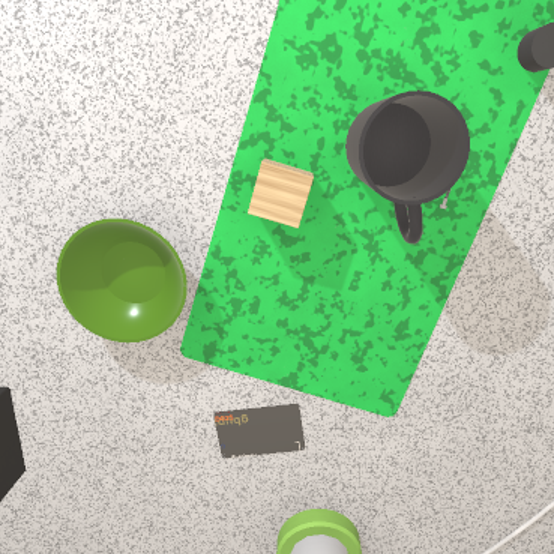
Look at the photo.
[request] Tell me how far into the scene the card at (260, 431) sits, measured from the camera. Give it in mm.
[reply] about 483 millimeters
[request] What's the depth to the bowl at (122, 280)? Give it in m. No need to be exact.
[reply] about 0.44 meters
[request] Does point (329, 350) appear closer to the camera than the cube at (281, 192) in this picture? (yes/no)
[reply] no
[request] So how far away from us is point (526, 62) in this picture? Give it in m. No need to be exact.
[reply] about 0.36 meters
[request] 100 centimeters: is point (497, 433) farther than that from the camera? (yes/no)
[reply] no
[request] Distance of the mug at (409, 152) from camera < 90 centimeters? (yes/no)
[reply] yes
